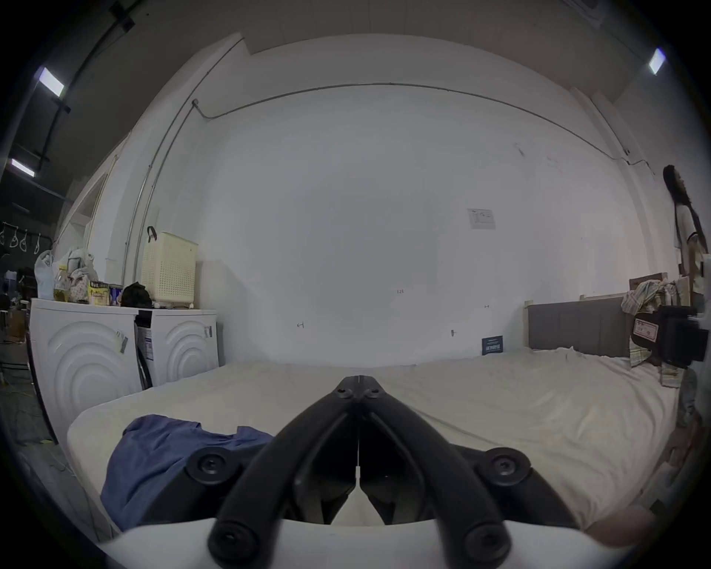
Tell which is farther away: the surface at column 412, row 370 or the surface at column 212, row 212.
The surface at column 212, row 212.
Tell me if the surface at column 226, row 291 is beyond 80 centimeters from the camera. Answer yes or no.
Yes.
Which is nearer in depth, the surface at column 209, row 321 or the surface at column 217, row 409?
The surface at column 217, row 409.
Estimate the distance from the camera to the surface at column 312, row 187. In cm, please.
About 142.6 centimeters.
